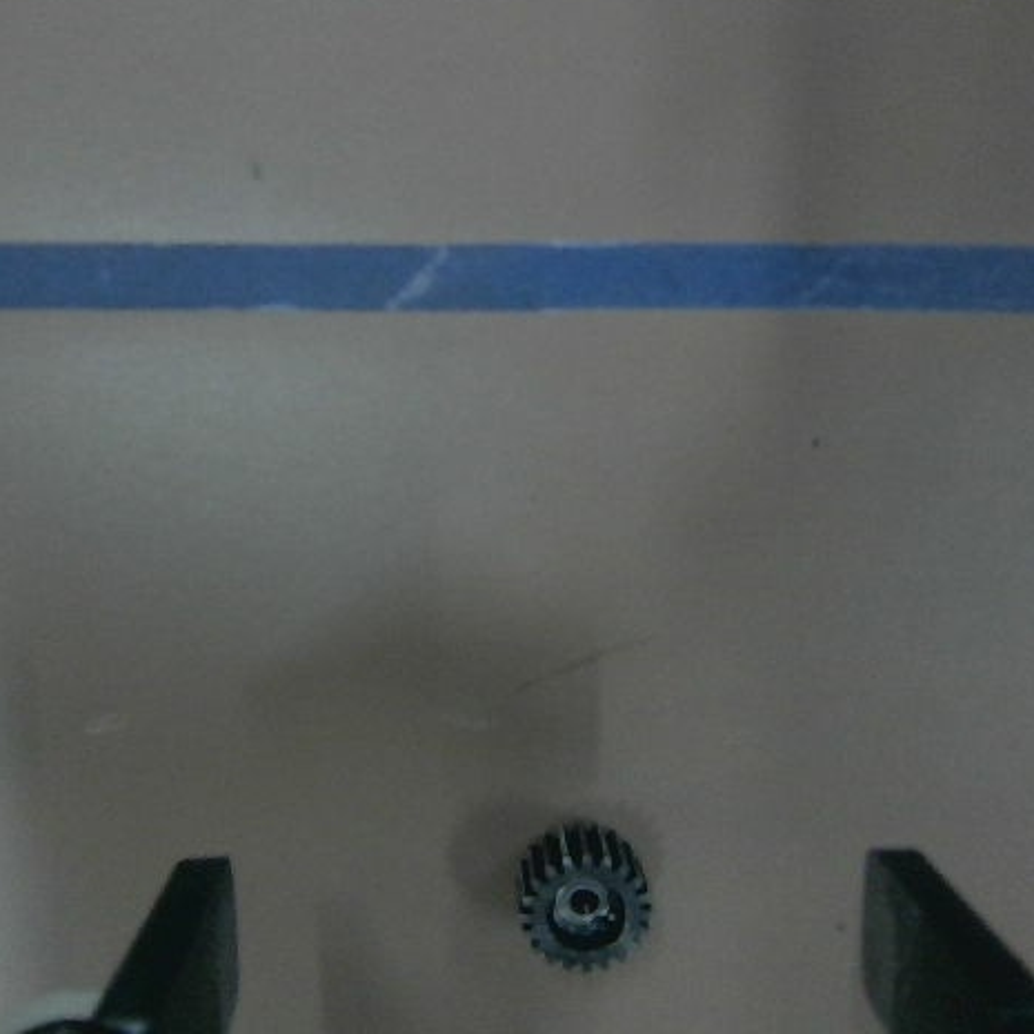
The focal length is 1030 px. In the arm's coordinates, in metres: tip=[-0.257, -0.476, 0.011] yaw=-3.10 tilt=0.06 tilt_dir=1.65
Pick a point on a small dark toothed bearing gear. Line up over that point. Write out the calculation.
Small dark toothed bearing gear: pixel (585, 906)
Where the gripper would land: (534, 823)
Offset right in the image ≈ 0.007 m
Offset up in the image ≈ -0.013 m
Image right, in the arm's axes = (cos(yaw), sin(yaw)) = (cos(-3.10), sin(-3.10)) = (-0.999, -0.042)
Image up, in the arm's axes = (-sin(yaw), cos(yaw)) = (0.042, -0.999)
Move = offset right * image right + offset up * image up = 0.007 * (-0.999, -0.042) + (-0.013) * (0.042, -0.999) = (-0.008, 0.013) m
Target = tip + move = (-0.257, -0.476) + (-0.008, 0.013) = (-0.265, -0.463) m
Length of the move = sqrt((-0.008)^2 + 0.013^2) = 0.015 m
Lined up to begin with (within 0.02 m)? 0.015 < 0.02, so yes
